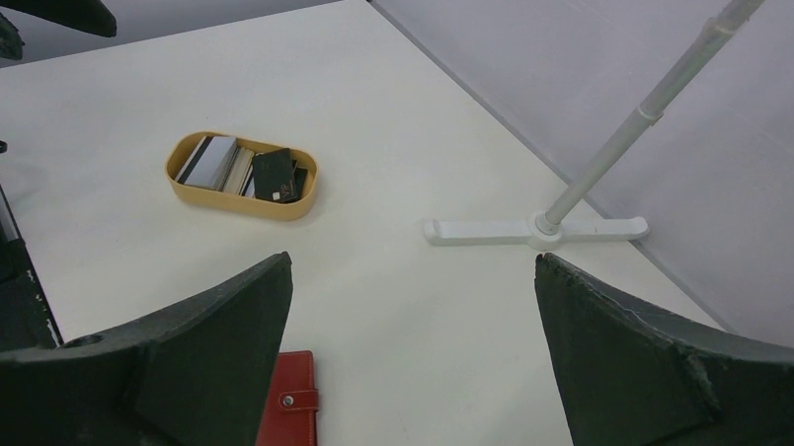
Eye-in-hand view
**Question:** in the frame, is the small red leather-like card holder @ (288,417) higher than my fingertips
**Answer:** no

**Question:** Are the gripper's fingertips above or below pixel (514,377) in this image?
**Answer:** above

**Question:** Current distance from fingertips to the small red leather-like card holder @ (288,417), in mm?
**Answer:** 352 millimetres

